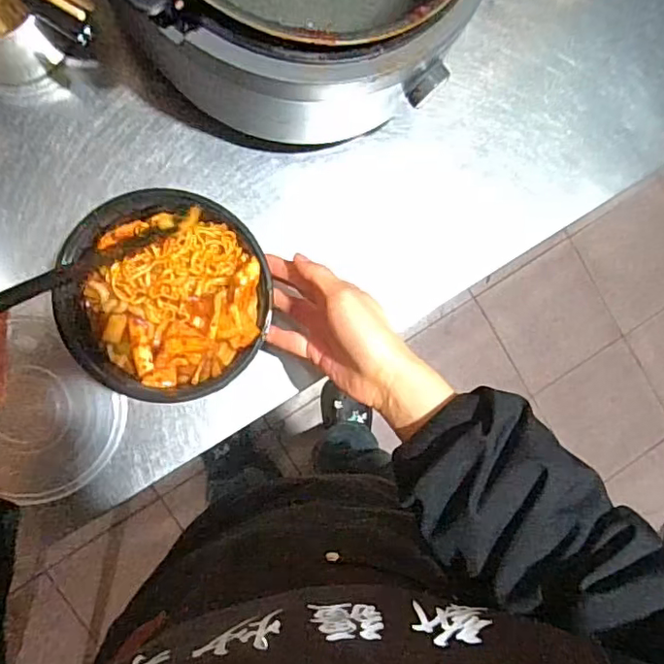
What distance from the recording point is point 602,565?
0.307 meters

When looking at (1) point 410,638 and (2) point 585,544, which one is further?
(2) point 585,544

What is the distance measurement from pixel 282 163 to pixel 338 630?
18.50 inches

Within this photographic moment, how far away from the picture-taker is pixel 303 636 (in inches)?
8.44

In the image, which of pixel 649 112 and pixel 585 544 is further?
pixel 649 112

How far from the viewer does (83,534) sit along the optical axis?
1.300 m

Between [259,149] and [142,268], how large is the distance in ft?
0.625

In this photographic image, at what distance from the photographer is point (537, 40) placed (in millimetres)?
629

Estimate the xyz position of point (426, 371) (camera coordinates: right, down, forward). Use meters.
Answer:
(0.071, 0.032, 0.414)

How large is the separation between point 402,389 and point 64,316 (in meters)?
0.279

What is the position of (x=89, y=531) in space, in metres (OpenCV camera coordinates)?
(-0.559, 0.471, 1.307)

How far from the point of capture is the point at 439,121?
0.613 meters

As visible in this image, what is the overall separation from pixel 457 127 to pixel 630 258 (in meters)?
1.211

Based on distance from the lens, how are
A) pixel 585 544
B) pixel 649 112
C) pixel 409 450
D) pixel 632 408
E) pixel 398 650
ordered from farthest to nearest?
pixel 632 408
pixel 649 112
pixel 409 450
pixel 585 544
pixel 398 650

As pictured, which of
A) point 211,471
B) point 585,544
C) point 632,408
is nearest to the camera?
point 585,544

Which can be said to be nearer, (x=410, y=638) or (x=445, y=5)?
(x=410, y=638)

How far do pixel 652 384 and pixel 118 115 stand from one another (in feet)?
5.201

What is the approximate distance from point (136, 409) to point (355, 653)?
0.406 m

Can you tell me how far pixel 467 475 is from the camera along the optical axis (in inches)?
14.01

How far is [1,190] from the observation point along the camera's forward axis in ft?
1.836

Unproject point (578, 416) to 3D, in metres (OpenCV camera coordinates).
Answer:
(0.700, 0.249, 1.567)

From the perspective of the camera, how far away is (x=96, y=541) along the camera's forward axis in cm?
132.1

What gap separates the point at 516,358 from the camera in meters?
1.525
